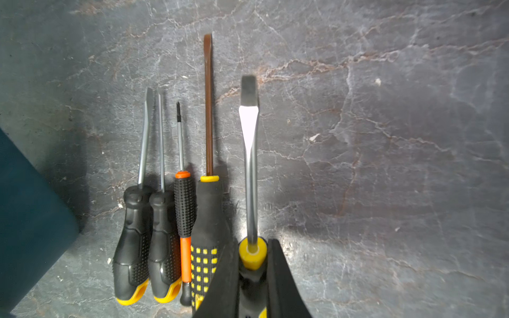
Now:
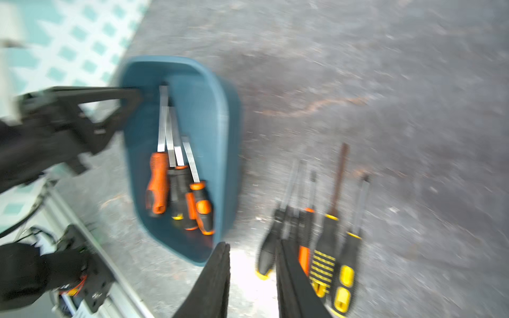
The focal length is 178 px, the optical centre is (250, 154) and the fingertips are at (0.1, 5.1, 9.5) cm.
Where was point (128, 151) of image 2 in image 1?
out of view
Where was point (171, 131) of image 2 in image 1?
out of view
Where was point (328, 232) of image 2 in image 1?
[203, 207]
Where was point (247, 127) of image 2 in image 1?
[66, 49]
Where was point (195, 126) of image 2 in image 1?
out of view
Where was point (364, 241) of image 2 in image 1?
[273, 202]
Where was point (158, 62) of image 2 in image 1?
out of view
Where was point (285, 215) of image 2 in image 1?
[150, 193]
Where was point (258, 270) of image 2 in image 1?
[117, 296]
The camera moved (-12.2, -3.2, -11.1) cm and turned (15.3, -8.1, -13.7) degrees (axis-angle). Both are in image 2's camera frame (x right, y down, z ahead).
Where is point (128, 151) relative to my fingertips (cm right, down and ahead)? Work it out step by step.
Same point in image 1: out of view, so can't triangulate
Depth: about 25.6 cm
Right of the camera = (x - centre x) * depth / focal length = (128 - 250) * 25.6 / 178 = -17.5 cm
Down from the camera = (y - centre y) * depth / focal length = (151 - 154) * 25.6 / 178 = -0.4 cm
Offset = (right, down, depth) - fingertips = (-17.5, -0.4, 25.6) - (0.1, 5.1, 9.5) = (-17.6, -5.5, 16.1) cm
Would the fingertips close on that exact spot? no
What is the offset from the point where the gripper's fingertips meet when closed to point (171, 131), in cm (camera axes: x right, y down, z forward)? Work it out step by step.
Same point in image 1: out of view, so can't triangulate
Depth: about 28.2 cm
Right of the camera: about -12.6 cm
Down from the camera: about -3.4 cm
Offset = (right, down, depth) - fingertips = (-12.6, -3.4, 28.2) - (0.1, 5.1, 9.5) = (-12.7, -8.5, 18.7) cm
Would the fingertips close on that exact spot? no
